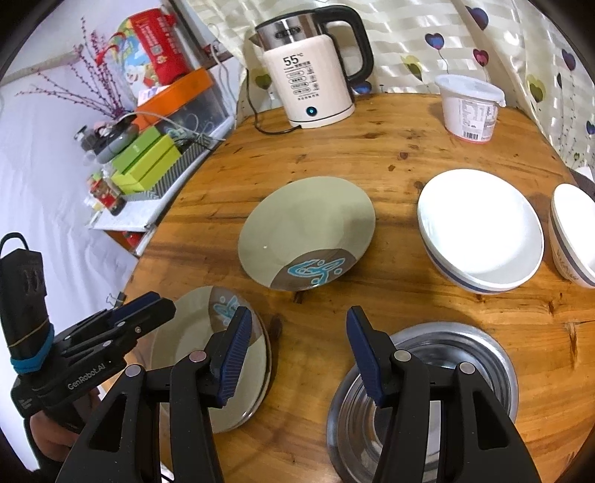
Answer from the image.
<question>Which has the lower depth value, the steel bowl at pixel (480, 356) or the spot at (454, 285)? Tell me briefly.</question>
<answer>Closer: the steel bowl at pixel (480, 356)</answer>
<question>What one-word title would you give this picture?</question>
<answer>Tableware</answer>
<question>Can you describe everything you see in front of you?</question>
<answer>I see plates, white bowls, shiny metal dishware, an electric kettle and a small lidded container spread out in front of black gripper jaws. Behind them is a pale curtain with colourful heart shapes, and to the left is a white shelf or stand holding green boxes, an orange-lidded bin and a red package. Another black gripper with a hand near it is at the left edge.</answer>
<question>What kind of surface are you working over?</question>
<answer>I'm working over a wooden tabletop with visible grain and knots.</answer>
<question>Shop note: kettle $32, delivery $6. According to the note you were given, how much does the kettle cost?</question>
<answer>The note says the kettle costs $32.</answer>
